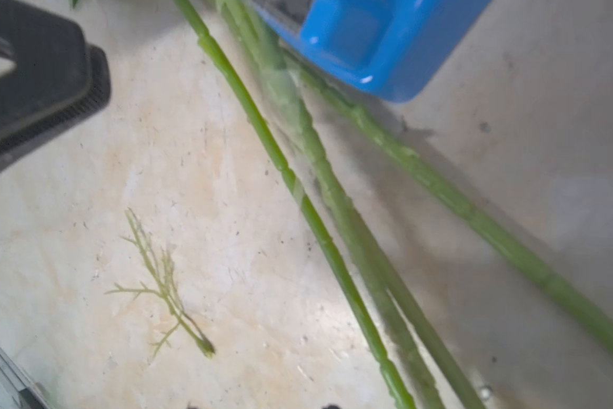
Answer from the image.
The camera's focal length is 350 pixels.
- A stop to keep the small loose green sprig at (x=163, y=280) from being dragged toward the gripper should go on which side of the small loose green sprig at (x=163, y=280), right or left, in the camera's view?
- right
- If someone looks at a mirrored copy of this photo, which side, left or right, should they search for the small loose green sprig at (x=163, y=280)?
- right
